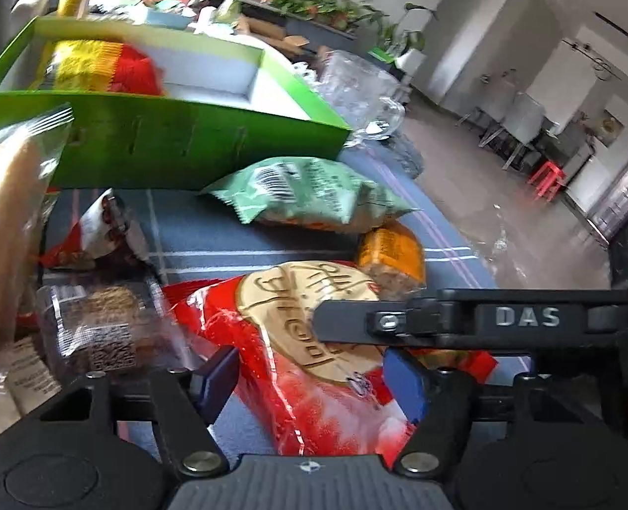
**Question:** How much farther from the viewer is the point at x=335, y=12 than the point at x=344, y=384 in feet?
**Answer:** 7.3 feet

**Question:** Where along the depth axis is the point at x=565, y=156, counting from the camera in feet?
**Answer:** 14.2 feet

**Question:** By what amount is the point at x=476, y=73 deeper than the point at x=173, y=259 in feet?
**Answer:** 12.0 feet

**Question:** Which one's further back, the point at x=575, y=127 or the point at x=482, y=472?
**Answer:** The point at x=575, y=127

